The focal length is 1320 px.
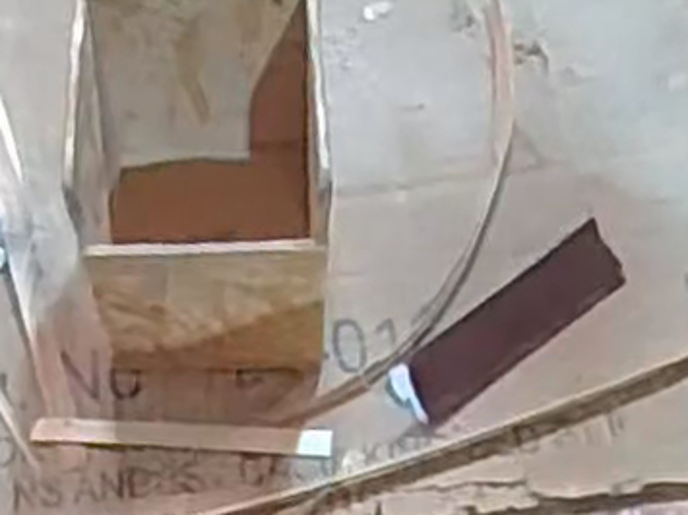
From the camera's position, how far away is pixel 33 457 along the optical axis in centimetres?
60.8

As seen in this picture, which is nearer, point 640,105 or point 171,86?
point 171,86

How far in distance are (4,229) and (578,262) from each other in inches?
11.35

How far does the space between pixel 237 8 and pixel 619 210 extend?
23.5cm

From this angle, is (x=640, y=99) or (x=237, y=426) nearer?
(x=237, y=426)

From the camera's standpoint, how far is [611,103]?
28.84 inches

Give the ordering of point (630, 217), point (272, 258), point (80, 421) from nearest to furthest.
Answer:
1. point (272, 258)
2. point (80, 421)
3. point (630, 217)

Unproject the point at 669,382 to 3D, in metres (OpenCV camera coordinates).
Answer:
(0.154, 0.060, 0.647)

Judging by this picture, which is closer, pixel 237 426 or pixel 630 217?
pixel 237 426

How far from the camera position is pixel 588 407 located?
639 mm

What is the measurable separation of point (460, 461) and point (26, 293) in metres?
0.228

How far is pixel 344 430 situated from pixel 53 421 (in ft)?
0.451

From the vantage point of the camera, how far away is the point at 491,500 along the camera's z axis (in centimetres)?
61.3

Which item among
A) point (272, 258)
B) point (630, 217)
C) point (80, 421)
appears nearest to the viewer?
point (272, 258)

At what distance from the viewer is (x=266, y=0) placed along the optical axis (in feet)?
1.913

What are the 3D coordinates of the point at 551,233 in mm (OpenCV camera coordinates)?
(105, -12, 688)

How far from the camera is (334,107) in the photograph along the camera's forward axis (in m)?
0.734

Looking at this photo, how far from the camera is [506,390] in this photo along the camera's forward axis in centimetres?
63.7

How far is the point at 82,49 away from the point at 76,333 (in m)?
0.153

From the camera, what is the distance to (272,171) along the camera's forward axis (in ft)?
2.185

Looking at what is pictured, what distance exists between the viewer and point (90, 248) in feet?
1.789

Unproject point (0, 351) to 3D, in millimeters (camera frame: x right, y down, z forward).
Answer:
(-168, 46, 638)

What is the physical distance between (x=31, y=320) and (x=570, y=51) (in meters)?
0.331
